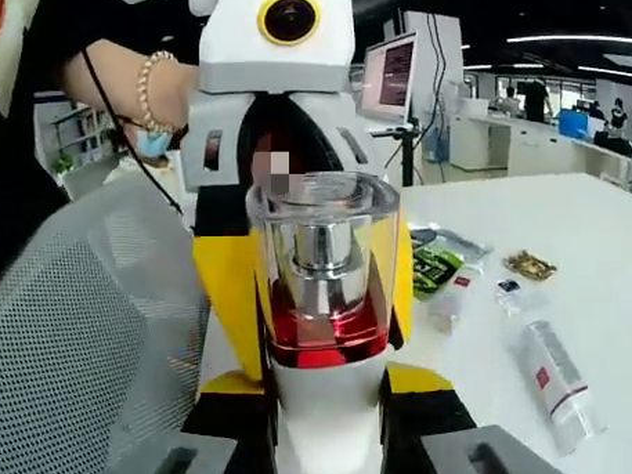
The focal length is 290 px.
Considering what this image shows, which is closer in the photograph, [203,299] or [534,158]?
[203,299]

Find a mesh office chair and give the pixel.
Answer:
(43,375)

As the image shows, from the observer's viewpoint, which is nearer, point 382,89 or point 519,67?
point 382,89

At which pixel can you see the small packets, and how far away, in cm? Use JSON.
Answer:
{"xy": [444, 271], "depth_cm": 32.3}

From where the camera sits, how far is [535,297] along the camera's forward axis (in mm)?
253

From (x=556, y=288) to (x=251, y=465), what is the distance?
0.367 metres

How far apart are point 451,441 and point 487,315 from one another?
0.241 meters

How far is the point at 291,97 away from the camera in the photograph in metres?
0.137

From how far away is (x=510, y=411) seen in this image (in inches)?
5.94

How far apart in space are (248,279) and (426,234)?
14.62 inches

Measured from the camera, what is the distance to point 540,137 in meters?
1.970

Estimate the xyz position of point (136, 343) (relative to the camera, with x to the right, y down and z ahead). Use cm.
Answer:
(-17.1, 10.0, 22.6)

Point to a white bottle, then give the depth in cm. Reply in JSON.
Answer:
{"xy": [322, 319], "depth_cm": 7.2}

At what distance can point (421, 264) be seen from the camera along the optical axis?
0.342 metres

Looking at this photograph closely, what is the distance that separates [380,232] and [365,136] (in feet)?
0.286

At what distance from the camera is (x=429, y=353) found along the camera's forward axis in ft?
0.733

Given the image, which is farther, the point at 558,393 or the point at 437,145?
the point at 437,145

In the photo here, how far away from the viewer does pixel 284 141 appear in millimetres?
152

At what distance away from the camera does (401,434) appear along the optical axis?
6.2 centimetres

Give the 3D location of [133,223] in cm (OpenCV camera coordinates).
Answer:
(-20.8, -1.6, 28.6)
